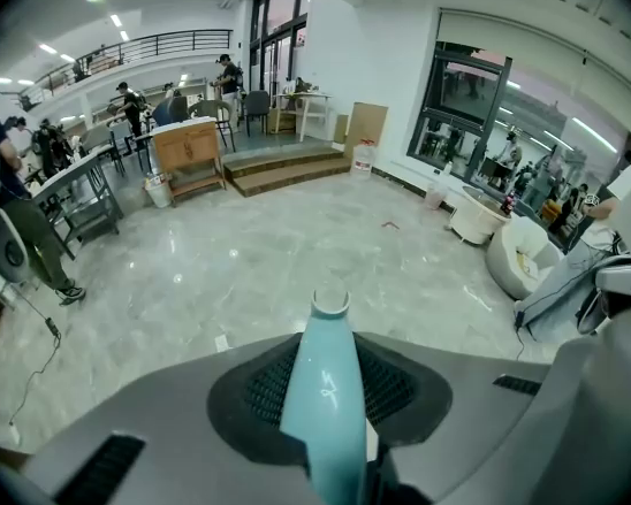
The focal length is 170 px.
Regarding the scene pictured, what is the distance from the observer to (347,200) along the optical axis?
171.0 centimetres

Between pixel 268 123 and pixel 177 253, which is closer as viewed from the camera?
pixel 177 253

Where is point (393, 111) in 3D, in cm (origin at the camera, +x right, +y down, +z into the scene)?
(99.2, -184.2, 175.4)

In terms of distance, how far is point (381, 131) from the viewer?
6.579 feet

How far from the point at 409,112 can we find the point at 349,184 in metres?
1.23

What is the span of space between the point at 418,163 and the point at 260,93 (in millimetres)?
2535

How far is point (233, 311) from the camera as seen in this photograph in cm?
82.8

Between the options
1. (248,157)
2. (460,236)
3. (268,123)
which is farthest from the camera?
(268,123)

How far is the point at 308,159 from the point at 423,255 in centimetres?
182.0

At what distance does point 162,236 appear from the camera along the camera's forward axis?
1155mm

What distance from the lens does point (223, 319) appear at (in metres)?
0.79

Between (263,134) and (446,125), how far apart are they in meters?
2.84

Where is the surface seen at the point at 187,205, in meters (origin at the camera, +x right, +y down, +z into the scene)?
(-1.267, -0.462, 1.471)

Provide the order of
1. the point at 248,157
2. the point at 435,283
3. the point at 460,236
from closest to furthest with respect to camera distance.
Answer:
the point at 435,283 → the point at 460,236 → the point at 248,157

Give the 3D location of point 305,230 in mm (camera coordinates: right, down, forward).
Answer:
(-75, -168, 1320)

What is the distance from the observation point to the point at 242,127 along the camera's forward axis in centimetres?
312.5

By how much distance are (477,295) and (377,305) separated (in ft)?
2.77

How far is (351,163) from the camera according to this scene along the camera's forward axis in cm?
213.2

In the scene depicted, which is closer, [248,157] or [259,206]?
[259,206]

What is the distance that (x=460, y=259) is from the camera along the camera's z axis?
4.041 ft

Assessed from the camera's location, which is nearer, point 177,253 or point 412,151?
point 177,253

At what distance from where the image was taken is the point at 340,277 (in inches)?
40.68

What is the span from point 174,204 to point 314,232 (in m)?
1.46
